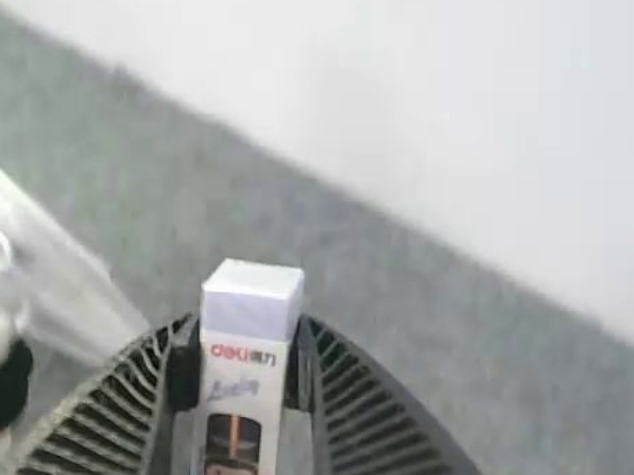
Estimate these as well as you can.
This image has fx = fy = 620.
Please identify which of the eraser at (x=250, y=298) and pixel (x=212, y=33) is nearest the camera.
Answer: eraser at (x=250, y=298)
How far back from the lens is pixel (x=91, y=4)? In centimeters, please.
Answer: 50.3
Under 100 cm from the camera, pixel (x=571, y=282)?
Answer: yes
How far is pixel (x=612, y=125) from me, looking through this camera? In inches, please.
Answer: 14.3
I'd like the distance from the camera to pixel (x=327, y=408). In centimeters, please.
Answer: 10.0
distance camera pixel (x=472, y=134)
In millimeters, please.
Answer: 407
